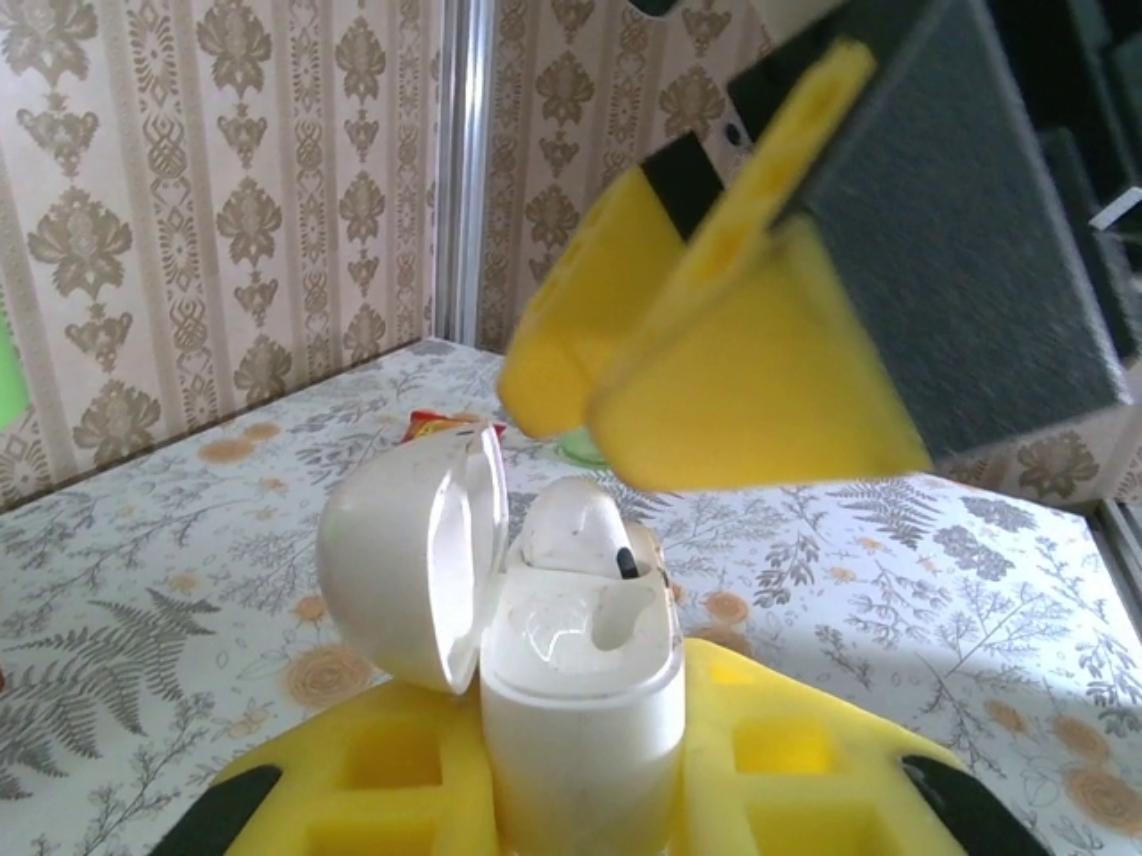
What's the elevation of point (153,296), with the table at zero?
~114mm
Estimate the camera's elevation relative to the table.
~286mm
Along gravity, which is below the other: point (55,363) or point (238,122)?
point (55,363)
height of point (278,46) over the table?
~296mm
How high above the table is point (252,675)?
~0mm
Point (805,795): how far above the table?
~236mm
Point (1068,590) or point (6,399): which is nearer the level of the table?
point (1068,590)
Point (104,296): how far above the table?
~121mm
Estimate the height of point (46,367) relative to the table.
~80mm
